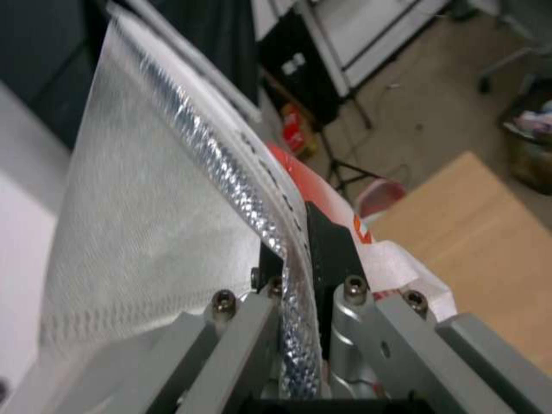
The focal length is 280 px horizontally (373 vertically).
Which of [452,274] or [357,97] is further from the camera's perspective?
[357,97]

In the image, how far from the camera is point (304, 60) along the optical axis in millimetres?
2472

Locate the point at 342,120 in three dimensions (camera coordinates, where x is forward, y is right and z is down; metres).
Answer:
(2.571, 0.608, -0.607)

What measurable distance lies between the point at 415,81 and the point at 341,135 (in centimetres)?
65.3

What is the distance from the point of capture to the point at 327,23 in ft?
7.757

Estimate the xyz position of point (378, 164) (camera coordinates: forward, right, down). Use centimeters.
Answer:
(195.8, 71.4, -22.9)

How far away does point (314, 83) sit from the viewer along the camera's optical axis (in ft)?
8.452

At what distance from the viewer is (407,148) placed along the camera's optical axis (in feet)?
6.148

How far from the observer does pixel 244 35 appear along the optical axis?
1011mm

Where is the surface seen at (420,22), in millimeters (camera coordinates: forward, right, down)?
(2410, 1253, -1216)

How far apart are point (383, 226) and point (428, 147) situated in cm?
130.9

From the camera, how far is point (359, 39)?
2.448 meters

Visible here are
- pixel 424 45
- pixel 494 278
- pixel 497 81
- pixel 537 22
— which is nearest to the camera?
pixel 494 278

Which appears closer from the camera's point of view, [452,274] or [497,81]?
[452,274]

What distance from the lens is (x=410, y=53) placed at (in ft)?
7.970

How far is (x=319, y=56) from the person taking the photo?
8.101 feet

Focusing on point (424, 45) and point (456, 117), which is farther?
point (424, 45)

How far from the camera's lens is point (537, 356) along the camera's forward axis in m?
0.399

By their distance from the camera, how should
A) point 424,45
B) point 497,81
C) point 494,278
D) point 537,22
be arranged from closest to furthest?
point 494,278, point 537,22, point 497,81, point 424,45

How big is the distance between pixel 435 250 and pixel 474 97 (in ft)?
5.180

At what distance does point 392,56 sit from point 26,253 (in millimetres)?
2733

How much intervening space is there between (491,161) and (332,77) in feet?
4.833

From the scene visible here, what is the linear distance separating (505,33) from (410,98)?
627 millimetres
